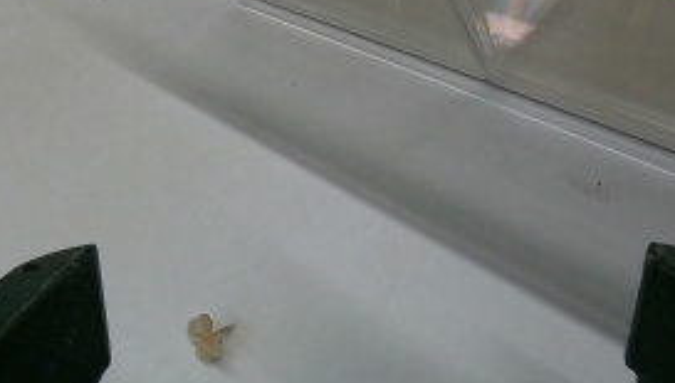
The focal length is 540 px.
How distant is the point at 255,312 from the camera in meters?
0.15

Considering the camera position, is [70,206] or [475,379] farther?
[70,206]

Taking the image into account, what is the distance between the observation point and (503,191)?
16.0cm

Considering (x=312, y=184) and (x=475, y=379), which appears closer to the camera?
(x=475, y=379)

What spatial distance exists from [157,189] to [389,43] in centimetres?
10.3

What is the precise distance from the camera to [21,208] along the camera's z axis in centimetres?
18.5

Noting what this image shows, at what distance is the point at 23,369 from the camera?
0.06 meters

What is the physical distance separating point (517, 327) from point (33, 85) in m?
0.22

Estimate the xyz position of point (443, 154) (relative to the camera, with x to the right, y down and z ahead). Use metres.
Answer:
(0.033, -0.011, 0.172)

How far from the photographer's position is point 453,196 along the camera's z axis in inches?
6.34

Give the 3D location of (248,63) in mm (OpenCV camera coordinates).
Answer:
(-36, -51, 217)

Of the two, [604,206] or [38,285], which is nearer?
[38,285]

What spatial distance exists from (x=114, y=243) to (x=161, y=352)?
4.5 cm

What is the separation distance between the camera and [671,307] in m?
0.07

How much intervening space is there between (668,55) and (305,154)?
11.0cm

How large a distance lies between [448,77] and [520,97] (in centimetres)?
2.6

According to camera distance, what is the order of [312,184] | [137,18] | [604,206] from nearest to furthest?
[604,206] < [312,184] < [137,18]

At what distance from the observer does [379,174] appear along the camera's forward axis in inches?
6.73

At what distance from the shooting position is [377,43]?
0.21m

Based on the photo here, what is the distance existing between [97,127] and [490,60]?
5.84 inches

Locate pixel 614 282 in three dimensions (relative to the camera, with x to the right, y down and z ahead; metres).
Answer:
(0.070, 0.023, 0.137)

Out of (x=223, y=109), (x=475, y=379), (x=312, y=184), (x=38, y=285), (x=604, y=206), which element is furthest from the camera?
(x=223, y=109)

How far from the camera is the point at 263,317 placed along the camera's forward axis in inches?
5.69
